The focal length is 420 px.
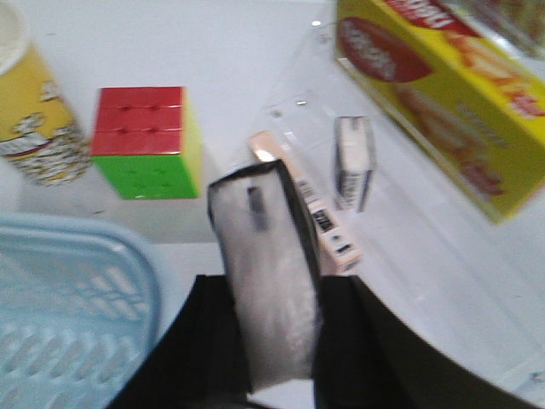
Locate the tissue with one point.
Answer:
(271,280)

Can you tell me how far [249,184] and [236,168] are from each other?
377 mm

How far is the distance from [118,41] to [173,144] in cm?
29.4

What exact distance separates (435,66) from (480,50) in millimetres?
27

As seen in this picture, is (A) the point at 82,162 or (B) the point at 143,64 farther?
(B) the point at 143,64

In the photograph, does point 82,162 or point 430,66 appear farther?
point 82,162

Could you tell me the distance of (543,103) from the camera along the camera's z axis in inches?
9.52

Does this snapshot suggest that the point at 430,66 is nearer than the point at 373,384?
No

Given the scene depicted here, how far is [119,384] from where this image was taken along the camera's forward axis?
0.380 metres

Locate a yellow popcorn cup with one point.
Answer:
[38, 128]

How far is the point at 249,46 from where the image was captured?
0.602 metres

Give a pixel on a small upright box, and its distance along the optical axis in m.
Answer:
(353, 162), 0.329 m

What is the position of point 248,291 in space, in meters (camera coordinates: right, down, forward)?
(-0.005, 0.023, 0.098)

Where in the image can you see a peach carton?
(311,205)

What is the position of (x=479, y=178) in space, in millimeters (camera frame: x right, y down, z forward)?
(144, -11, 290)

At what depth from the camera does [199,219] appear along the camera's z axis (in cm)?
46.7

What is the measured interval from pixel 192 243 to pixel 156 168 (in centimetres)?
9.1

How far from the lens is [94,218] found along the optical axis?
1.530 ft

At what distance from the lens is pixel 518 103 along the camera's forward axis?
0.244 metres

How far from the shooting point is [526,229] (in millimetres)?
464

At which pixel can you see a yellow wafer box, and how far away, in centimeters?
(444,94), 27.9 centimeters

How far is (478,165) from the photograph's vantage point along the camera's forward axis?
0.936 feet

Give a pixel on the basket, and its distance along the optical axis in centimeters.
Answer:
(76,298), 34.5 centimeters
